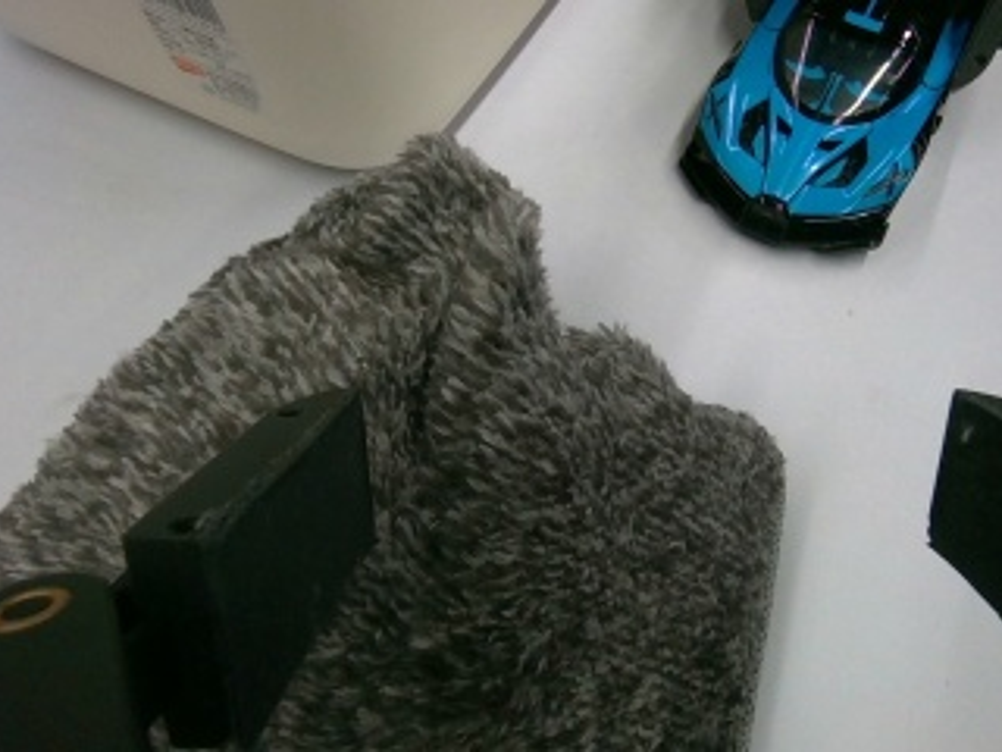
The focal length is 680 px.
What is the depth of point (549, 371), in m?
0.110
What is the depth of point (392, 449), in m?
0.111
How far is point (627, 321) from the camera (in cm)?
19.8
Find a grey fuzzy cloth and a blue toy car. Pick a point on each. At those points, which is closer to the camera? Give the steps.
Grey fuzzy cloth: at (552, 615), depth ≈ 10.6 cm
Blue toy car: at (828, 89), depth ≈ 20.7 cm
Depths: 10.6 < 20.7
Closer: grey fuzzy cloth
